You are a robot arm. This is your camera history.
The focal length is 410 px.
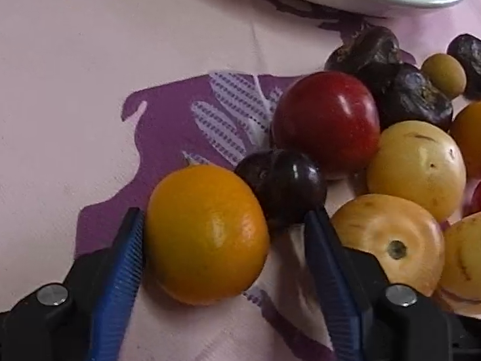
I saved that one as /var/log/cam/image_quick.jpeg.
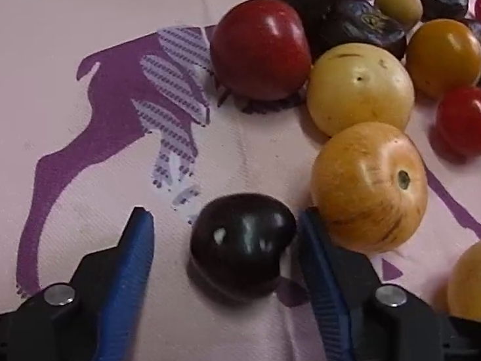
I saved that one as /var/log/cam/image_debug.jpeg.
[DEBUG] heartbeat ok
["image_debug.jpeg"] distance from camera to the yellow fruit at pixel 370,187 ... 11 centimeters
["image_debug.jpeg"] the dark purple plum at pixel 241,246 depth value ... 11 centimeters
